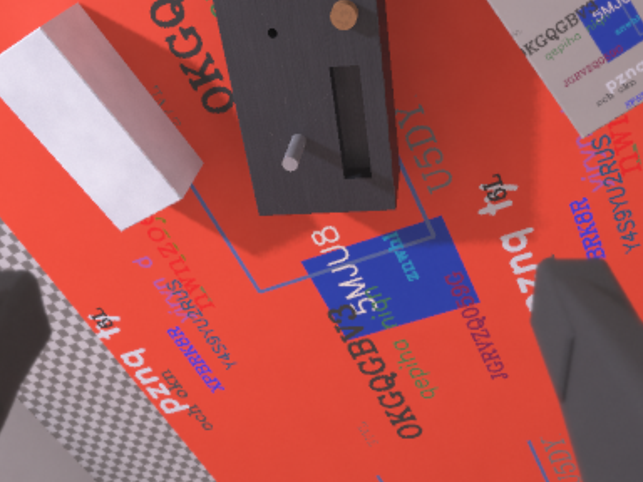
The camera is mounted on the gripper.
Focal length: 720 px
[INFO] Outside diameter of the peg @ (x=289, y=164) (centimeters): 0.8 cm
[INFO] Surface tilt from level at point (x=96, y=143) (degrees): 0°
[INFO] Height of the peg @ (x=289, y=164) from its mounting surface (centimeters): 2.9 cm
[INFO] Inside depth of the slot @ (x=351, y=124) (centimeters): 1.3 cm
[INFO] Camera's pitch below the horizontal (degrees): 55°
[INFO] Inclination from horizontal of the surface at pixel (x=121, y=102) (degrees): 90°
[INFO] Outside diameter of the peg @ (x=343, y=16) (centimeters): 1.3 cm
